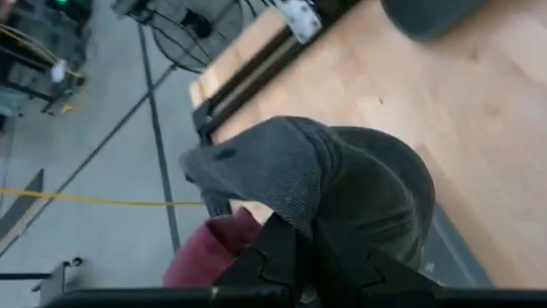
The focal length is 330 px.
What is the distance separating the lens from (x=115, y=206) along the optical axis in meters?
2.667

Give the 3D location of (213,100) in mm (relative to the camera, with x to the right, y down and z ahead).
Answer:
(-134, -119, 730)

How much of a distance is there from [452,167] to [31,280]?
3799 millimetres

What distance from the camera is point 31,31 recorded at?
3.803 meters

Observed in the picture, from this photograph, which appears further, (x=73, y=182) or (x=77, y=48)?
(x=77, y=48)

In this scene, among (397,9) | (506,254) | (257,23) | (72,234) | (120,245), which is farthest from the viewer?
(72,234)

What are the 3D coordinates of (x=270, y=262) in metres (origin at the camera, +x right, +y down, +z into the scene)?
(-0.001, 0.022, 0.067)

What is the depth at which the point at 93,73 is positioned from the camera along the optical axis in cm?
371.9

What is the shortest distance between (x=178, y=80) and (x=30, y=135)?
10.829ft

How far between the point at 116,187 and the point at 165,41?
1.409m

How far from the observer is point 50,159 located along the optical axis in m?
3.808

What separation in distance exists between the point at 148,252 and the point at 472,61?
89.19 inches

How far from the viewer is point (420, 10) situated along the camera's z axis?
481 millimetres

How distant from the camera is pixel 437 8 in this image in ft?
1.524

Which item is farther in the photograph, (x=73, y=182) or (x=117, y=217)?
(x=73, y=182)

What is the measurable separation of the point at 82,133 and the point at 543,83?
387.9 centimetres

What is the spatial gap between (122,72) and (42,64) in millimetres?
1487

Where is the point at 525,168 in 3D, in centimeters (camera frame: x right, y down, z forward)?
(28.3, 1.6, 36.7)

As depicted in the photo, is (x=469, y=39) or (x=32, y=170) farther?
(x=32, y=170)

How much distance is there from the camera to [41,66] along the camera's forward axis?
393.9 cm

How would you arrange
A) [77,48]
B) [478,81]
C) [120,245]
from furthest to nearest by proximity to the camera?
[77,48] → [120,245] → [478,81]

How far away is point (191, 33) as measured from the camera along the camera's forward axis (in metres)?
1.911

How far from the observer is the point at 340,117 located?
0.535m
